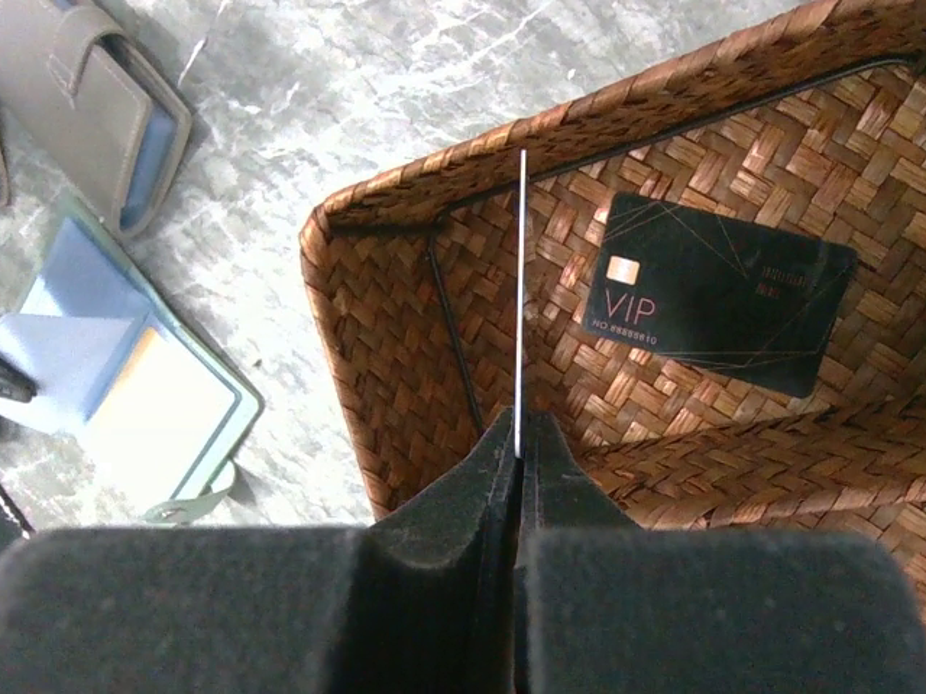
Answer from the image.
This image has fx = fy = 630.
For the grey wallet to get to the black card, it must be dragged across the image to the right.
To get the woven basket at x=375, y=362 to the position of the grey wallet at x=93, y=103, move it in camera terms 14.8 cm to the left, 11.5 cm up and 6.9 cm forward.
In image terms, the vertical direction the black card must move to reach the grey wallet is up.
